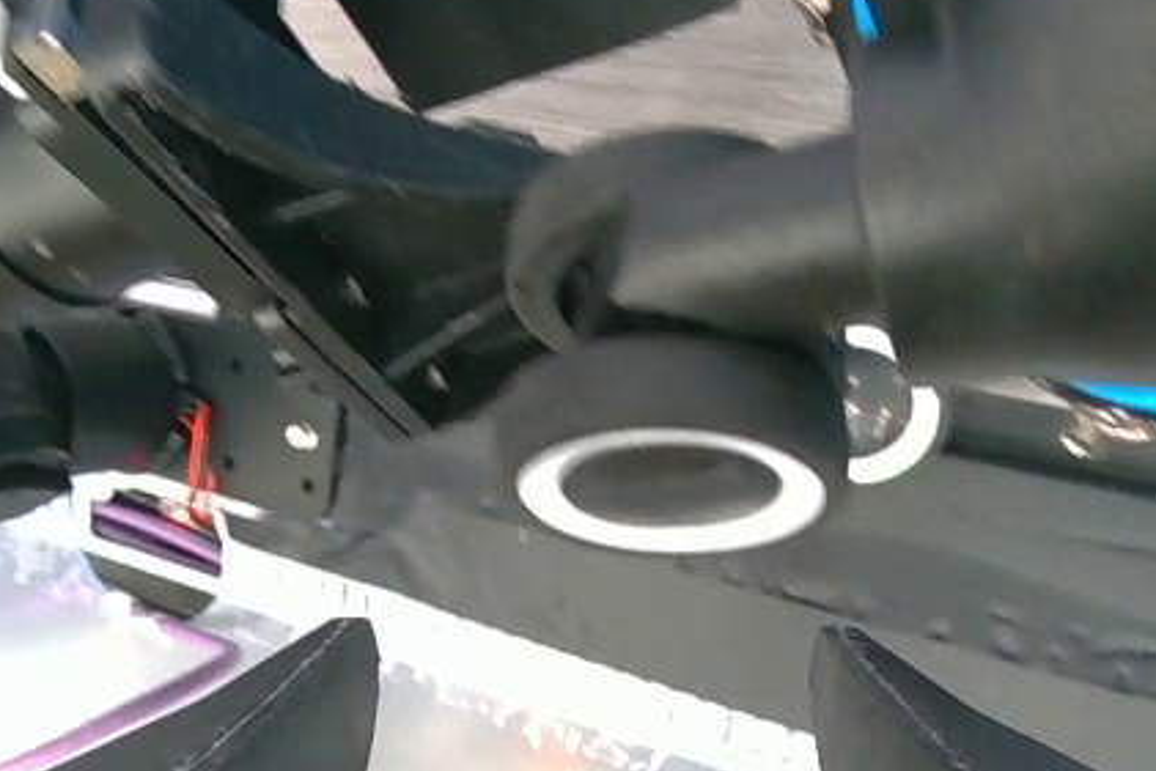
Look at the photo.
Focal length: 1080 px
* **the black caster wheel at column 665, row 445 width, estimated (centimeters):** 4.5
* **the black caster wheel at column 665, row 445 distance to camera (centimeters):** 13.4
